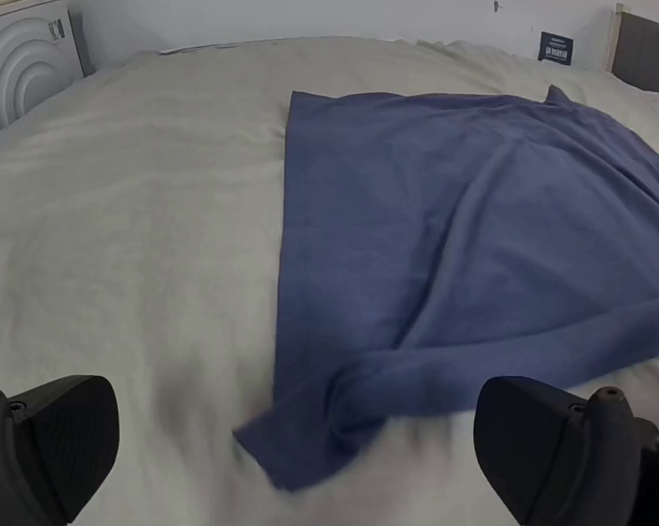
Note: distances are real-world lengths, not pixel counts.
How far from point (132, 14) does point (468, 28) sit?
1260 millimetres

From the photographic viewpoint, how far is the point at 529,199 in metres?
0.280

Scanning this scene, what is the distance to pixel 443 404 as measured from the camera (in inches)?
6.40

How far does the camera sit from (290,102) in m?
0.441

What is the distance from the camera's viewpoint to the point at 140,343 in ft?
0.599

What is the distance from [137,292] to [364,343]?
15.8 centimetres

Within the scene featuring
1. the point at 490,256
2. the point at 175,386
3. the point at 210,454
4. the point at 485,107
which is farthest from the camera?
the point at 485,107

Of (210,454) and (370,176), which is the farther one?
(370,176)

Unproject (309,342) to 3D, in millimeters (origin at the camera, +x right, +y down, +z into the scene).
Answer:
(-11, 46, 190)

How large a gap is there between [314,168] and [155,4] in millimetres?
1153

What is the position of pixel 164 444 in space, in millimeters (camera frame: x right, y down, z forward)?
(-82, 99, 144)

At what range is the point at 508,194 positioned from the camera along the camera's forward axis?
283mm

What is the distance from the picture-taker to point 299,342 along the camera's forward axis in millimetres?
190

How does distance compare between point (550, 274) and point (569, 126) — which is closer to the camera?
point (550, 274)

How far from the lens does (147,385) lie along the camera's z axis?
16.5 cm

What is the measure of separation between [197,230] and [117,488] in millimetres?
196

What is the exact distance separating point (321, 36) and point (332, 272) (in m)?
1.084

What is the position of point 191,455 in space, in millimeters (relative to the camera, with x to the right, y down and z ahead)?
(-66, 101, 143)

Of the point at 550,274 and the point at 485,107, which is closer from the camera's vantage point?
the point at 550,274

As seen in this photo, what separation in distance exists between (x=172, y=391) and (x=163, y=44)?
4.242 feet

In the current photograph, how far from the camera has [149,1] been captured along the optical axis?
0.817 m

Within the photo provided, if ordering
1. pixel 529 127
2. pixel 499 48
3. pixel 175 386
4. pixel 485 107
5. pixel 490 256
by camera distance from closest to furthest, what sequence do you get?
pixel 175 386, pixel 490 256, pixel 529 127, pixel 485 107, pixel 499 48

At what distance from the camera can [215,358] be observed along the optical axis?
182 millimetres
